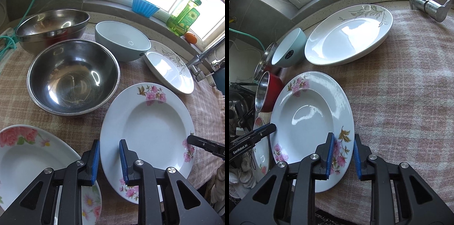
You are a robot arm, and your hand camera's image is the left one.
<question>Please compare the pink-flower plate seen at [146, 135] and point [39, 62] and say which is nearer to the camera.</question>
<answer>Point [39, 62]</answer>
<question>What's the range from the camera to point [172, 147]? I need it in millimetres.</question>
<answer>Approx. 169 mm</answer>
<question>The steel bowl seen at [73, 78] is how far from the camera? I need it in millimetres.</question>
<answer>Approx. 145 mm</answer>
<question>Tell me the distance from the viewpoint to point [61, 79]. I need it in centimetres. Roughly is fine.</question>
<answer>Approx. 14 cm</answer>
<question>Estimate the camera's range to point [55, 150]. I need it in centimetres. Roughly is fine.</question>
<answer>Approx. 10 cm</answer>
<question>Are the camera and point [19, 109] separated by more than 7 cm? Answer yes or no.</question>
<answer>Yes</answer>
